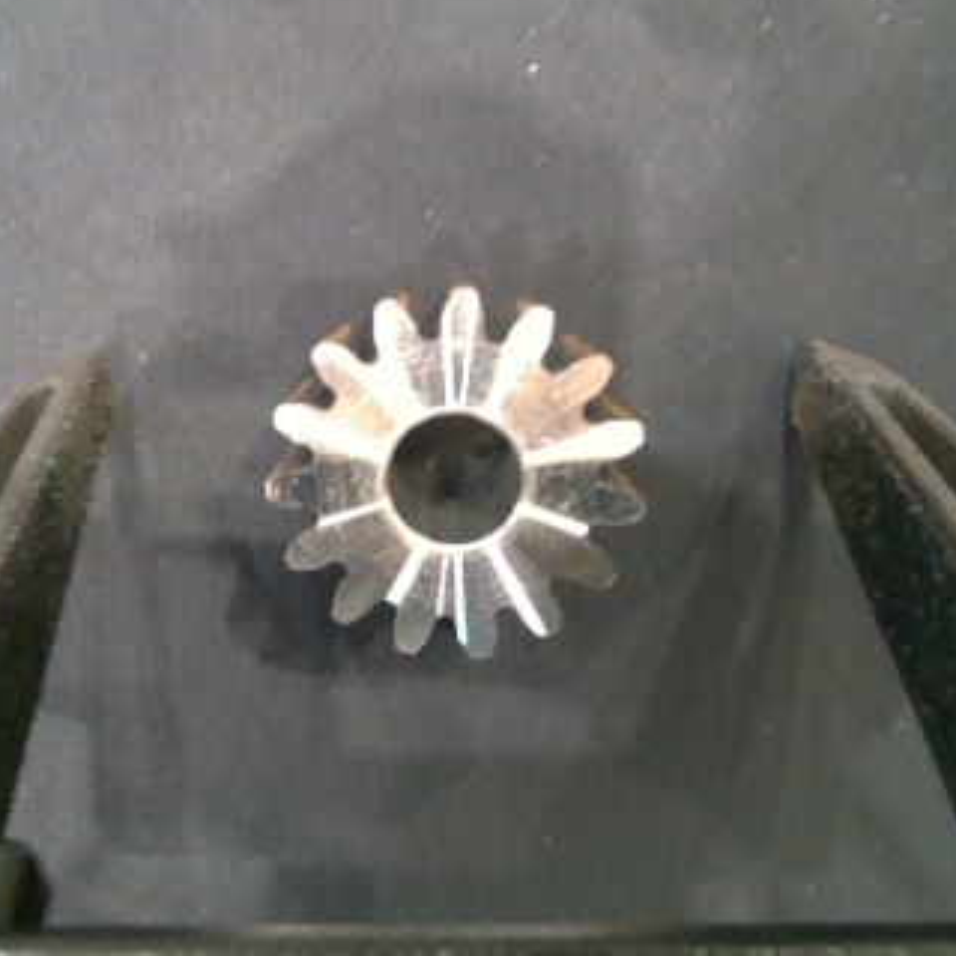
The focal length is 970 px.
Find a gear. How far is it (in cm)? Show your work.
Location: (446, 467)
Opposite edges: (273, 472), (619, 472)
Span in the image = 619 - 273 = 346 px
Physical span ≈ 4.1 cm
Depth = focal length · physical span / span in the image = 970 · 4.1 / 346 = 11.5 cm
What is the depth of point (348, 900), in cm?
14.2
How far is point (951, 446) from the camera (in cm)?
10.0
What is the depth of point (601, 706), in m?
0.14
